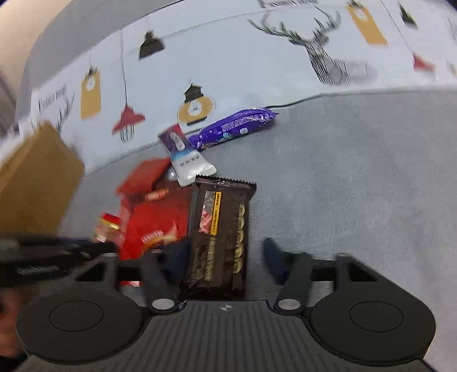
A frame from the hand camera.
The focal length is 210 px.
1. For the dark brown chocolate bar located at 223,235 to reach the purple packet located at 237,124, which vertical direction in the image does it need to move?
up
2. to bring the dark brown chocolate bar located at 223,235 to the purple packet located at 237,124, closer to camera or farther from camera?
farther
